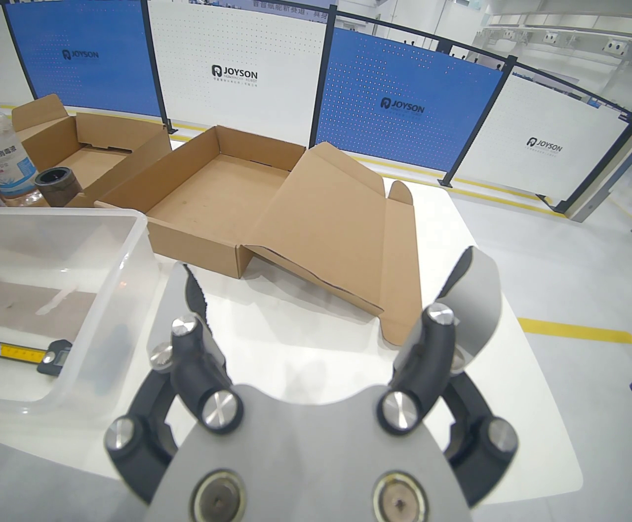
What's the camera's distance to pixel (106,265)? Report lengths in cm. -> 29.7cm
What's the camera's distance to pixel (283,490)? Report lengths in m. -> 0.046m
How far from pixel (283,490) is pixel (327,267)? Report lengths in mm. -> 267mm
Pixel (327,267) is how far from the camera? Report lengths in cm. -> 31.0cm
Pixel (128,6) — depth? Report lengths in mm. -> 1633mm
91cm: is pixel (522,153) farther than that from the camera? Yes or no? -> Yes
